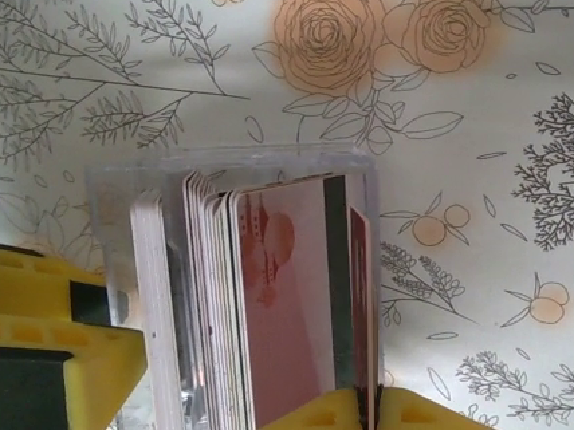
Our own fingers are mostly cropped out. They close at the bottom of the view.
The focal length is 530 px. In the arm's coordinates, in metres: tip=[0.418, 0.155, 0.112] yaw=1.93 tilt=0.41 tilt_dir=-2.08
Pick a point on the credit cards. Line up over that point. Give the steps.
Credit cards: pixel (283, 300)
Spot straight below the gripper: (439, 283)
Gap right in the image ≈ -0.033 m
Gap up in the image ≈ 0.009 m, ignoring height (the point only appears below the landing spot because of the viewpoint)
Image right, in the arm's axes = (cos(yaw), sin(yaw)) = (cos(1.93), sin(1.93)) = (-0.352, 0.936)
Image up, in the arm's axes = (-sin(yaw), cos(yaw)) = (-0.936, -0.352)
Move = gap right × image right + gap up × image up = -0.033 × (-0.352, 0.936) + 0.009 × (-0.936, -0.352) = (0.003, -0.034) m
New position = tip + move = (0.418, 0.155) + (0.003, -0.034) = (0.421, 0.121) m
Distance to move = √(0.003² + (-0.034)²) = 0.034 m
Lined up before moving (within 0.02 m)? 0.034 ≥ 0.02, so no
